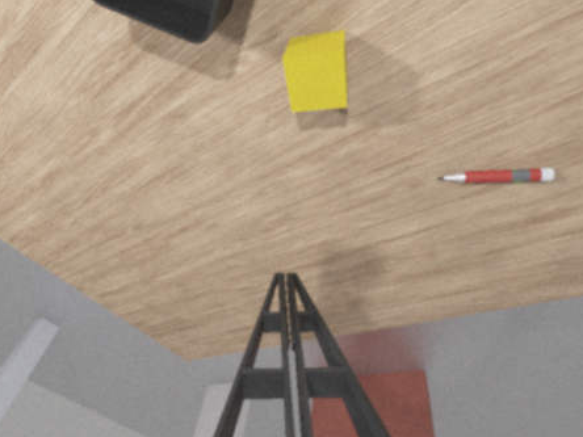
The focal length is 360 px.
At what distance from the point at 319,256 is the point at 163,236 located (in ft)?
0.856

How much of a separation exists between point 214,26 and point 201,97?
12.1 cm

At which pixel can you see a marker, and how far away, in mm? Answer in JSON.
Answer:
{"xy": [502, 176], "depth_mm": 416}

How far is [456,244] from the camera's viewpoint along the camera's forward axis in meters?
0.519

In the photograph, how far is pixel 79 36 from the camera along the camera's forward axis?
1.200 feet

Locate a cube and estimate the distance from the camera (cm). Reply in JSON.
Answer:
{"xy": [317, 71], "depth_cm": 31.4}

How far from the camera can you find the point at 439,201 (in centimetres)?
46.9

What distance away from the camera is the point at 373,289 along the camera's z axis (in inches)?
24.36

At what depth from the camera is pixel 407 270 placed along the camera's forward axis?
1.881 ft

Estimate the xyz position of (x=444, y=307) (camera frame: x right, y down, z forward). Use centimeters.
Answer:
(25.0, 14.6, 62.8)

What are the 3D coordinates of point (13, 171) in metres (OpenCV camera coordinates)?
(-0.434, -0.074, 0.530)

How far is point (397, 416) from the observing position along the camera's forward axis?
2138mm

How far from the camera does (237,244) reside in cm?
58.4

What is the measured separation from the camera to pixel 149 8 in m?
0.299
